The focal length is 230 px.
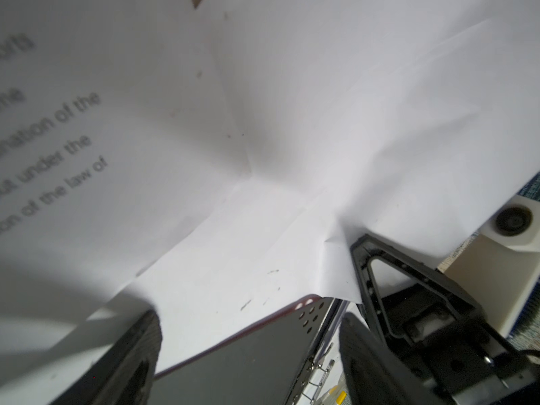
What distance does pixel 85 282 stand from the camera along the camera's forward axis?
68mm

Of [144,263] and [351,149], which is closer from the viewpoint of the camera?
[144,263]

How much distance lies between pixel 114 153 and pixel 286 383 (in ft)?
0.900

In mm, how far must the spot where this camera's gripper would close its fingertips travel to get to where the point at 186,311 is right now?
32

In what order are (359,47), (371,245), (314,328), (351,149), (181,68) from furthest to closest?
(314,328), (371,245), (351,149), (359,47), (181,68)

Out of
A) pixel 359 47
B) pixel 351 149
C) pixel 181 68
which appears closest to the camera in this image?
pixel 181 68

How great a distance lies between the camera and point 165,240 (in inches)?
3.17

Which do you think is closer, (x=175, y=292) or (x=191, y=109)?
(x=191, y=109)

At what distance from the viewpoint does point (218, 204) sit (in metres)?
0.090

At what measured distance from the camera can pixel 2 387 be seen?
6.4 cm

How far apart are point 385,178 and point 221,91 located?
108 mm

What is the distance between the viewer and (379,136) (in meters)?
0.117

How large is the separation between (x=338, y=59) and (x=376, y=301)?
15.1cm

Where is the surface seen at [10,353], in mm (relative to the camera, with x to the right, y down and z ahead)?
(-75, 41, 61)

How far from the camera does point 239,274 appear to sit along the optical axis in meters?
0.116

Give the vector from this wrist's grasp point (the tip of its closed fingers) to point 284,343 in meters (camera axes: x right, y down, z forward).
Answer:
(0.018, 0.063, 0.101)

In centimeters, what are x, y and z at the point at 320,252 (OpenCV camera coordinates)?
(3.5, 3.3, 16.3)

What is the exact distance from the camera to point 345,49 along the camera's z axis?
3.44 inches

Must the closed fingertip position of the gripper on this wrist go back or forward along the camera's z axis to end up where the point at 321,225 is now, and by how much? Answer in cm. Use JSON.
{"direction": "forward", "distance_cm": 4.8}

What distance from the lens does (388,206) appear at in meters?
0.150

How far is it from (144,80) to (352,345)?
4.13 inches

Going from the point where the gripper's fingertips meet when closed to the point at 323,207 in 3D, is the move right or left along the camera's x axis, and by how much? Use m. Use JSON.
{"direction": "right", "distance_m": 0.037}

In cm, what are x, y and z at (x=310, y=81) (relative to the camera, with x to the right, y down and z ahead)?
(1.5, -4.4, 8.7)

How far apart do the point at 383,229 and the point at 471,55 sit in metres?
0.097

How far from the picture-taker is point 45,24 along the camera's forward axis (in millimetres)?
42

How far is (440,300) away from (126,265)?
19.0cm
